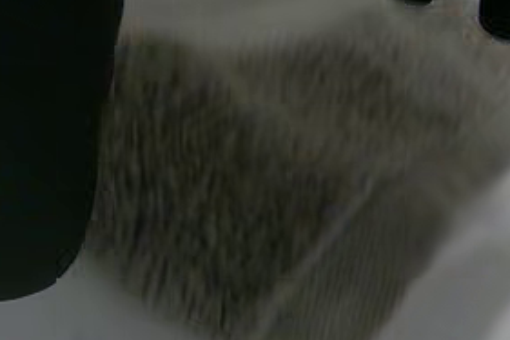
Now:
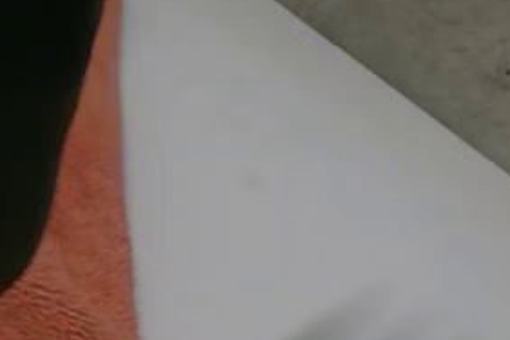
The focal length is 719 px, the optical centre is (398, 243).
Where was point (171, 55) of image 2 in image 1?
out of view
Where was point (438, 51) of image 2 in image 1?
out of view
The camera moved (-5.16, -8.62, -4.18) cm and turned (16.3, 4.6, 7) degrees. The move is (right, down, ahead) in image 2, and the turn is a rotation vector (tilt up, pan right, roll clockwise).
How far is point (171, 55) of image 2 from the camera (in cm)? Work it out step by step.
Match in image 1: out of view, so can't triangulate
Estimated depth ≈ 46.8 cm
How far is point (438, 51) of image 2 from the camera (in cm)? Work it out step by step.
Match in image 1: out of view, so can't triangulate
Estimated depth ≈ 69.2 cm
